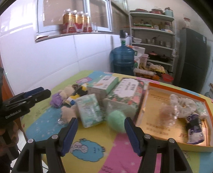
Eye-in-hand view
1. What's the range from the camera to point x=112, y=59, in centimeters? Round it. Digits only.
108
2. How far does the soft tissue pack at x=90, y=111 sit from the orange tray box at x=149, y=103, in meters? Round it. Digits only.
0.19
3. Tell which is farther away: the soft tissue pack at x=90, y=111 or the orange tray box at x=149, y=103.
orange tray box
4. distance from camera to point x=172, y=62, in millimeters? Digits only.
1511
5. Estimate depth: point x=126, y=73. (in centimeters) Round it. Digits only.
106
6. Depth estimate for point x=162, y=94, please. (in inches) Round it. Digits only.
12
